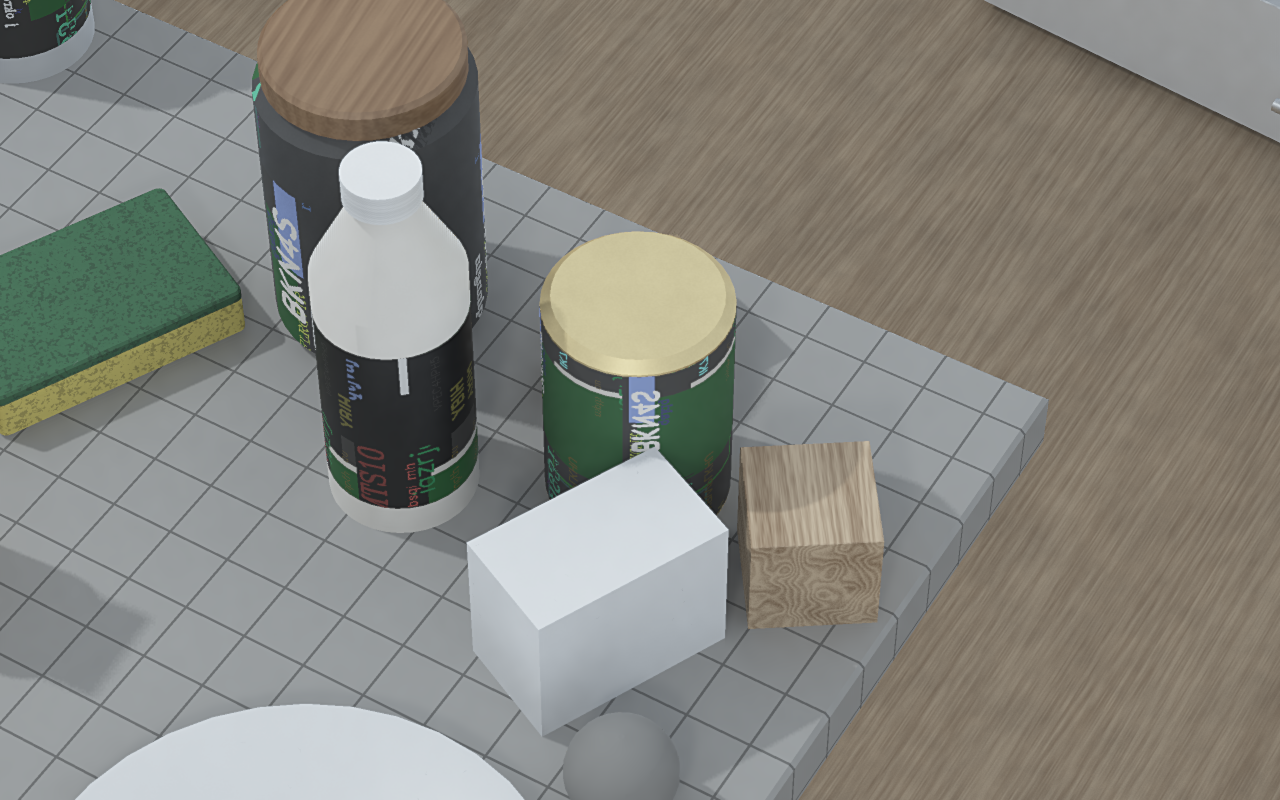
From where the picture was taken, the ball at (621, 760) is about 1.22 m away.
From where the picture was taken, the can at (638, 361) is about 1.25 m away.
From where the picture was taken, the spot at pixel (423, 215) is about 1.25 m away.
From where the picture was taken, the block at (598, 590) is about 1.24 m away.
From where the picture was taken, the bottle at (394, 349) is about 1.26 m away.
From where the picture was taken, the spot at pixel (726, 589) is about 1.28 m away.
